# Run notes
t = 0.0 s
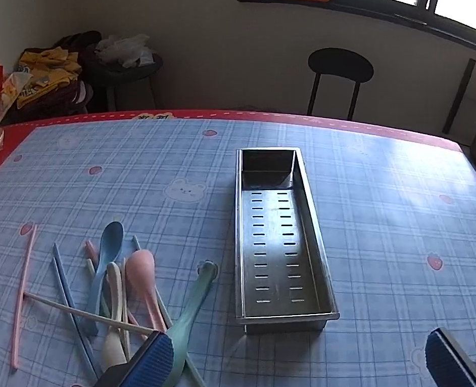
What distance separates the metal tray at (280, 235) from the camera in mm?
Looks like 393 mm.

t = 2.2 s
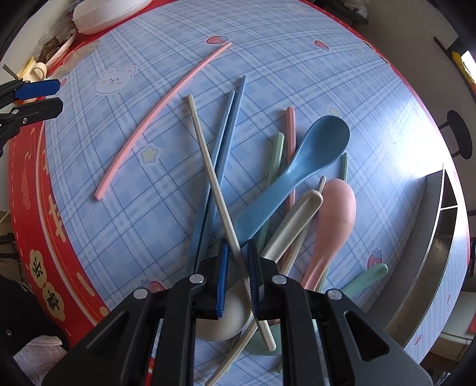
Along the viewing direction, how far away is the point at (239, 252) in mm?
The camera is 114 mm from the point at (239, 252).

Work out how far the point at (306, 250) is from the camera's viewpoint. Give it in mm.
138 mm or so.

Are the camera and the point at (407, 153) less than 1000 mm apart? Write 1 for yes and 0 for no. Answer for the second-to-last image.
1

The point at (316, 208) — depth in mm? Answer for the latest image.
I'd say 121 mm.

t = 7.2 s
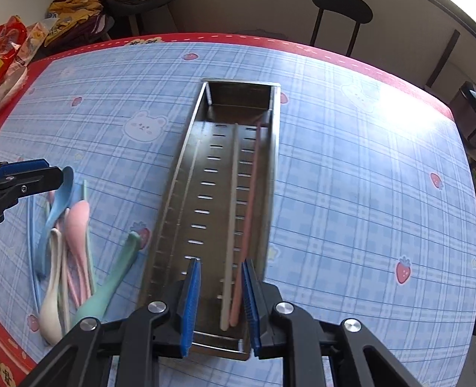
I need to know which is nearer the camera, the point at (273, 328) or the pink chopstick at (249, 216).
Should be the point at (273, 328).

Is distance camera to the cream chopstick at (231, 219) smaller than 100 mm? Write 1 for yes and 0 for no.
0

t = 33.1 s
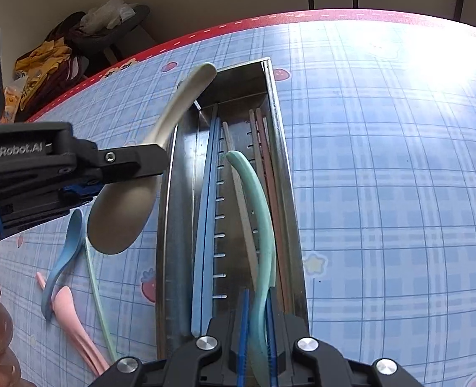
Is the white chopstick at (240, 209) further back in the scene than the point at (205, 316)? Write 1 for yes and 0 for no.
1

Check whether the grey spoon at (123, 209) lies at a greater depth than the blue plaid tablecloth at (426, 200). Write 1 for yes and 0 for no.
0

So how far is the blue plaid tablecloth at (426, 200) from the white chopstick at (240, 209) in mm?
Around 151 mm.

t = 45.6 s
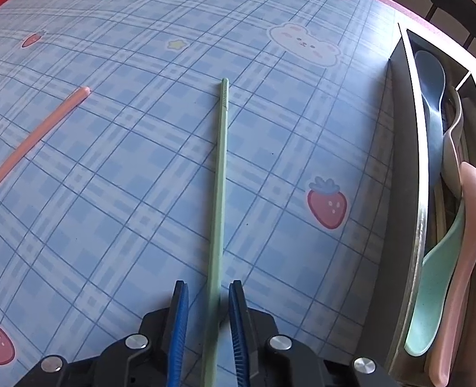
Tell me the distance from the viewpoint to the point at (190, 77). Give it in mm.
Estimated at 184 mm.

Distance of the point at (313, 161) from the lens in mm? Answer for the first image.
Depth: 521 mm.

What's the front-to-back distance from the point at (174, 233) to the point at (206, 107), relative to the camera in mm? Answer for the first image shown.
1011 mm.

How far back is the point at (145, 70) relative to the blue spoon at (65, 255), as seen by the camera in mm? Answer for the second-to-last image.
Roughly 138 mm.

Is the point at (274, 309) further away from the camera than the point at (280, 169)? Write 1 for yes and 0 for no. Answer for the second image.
0

